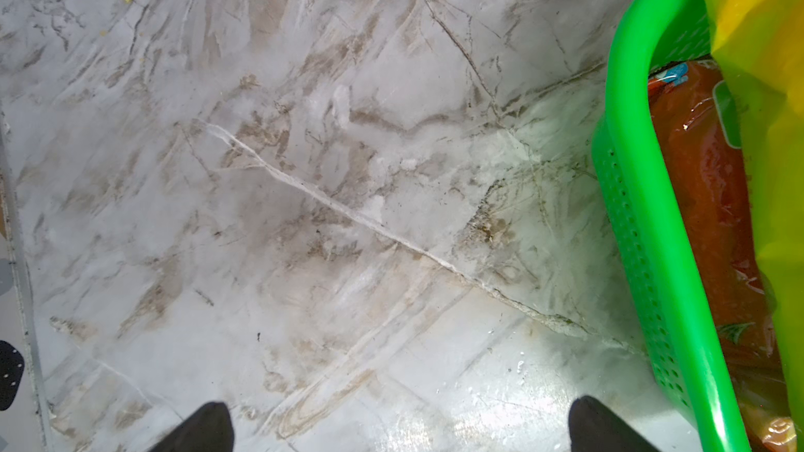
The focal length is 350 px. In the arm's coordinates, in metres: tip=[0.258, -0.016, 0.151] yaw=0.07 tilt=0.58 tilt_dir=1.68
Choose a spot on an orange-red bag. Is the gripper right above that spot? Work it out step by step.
Orange-red bag: at (704, 197)
Going straight down, the gripper lands at: (404, 324)
Gap right in the image ≈ 0.159 m
Gap up in the image ≈ 0.070 m
Image right, in the arm's axes = (cos(yaw), sin(yaw)) = (cos(0.07), sin(0.07)) = (0.998, 0.070)
Image up, in the arm's axes = (-sin(yaw), cos(yaw)) = (-0.070, 0.998)
Move = gap right · image right + gap up · image up = 0.159 · (0.998, 0.070) + 0.070 · (-0.070, 0.998) = (0.154, 0.081) m
Target = tip + move = (0.258, -0.016) + (0.154, 0.081) = (0.412, 0.065) m
Distance to move = √(0.154² + 0.081²) = 0.174 m
Lined up (within 0.02 m)? 0.174 ≥ 0.02, so no
